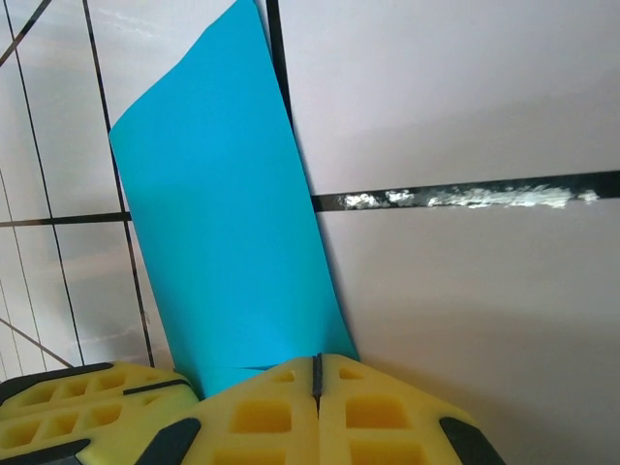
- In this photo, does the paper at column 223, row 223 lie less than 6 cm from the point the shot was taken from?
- no
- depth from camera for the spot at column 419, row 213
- 7.5 cm
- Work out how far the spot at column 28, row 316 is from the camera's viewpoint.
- 31.4 cm
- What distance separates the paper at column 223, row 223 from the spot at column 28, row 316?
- 29.4 cm
